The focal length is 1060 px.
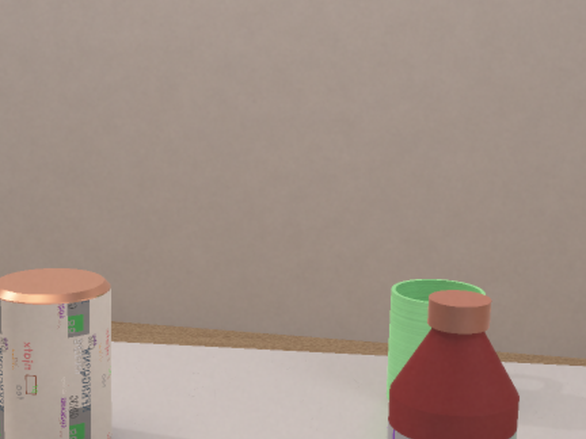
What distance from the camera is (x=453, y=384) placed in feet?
1.600

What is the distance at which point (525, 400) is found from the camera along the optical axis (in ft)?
2.626

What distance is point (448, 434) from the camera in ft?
1.590

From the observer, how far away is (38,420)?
26.38 inches

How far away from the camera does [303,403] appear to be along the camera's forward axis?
2.586 feet

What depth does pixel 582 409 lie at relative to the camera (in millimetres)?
783

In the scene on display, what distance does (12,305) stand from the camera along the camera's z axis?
659 mm

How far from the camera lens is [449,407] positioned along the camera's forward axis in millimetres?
484

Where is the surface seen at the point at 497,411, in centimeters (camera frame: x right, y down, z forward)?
(9.5, 8.9, 48.7)

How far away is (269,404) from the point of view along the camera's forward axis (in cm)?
78.5
